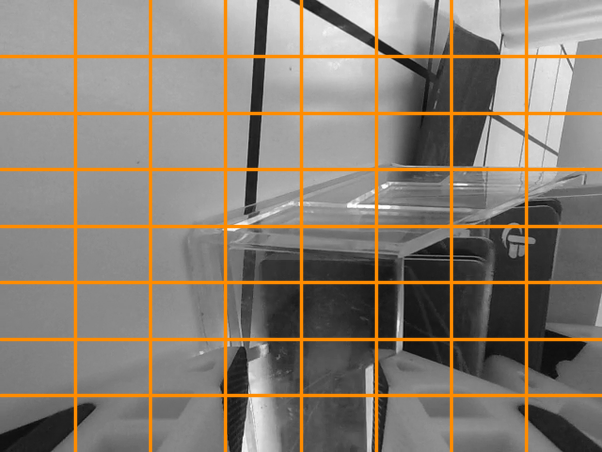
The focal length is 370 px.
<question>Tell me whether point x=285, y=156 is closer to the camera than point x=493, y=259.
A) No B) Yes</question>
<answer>A</answer>
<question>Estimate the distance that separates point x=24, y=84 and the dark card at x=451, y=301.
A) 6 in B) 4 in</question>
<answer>B</answer>
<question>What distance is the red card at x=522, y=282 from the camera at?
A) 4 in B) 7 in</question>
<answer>A</answer>
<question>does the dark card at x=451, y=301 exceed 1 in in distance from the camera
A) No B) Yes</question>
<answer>B</answer>
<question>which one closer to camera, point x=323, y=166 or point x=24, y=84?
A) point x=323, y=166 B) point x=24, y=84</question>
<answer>B</answer>
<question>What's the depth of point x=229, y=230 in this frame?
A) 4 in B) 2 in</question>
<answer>A</answer>
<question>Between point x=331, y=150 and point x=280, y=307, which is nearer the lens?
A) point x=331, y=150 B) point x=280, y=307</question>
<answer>B</answer>
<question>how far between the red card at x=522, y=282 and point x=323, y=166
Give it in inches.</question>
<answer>3 in</answer>
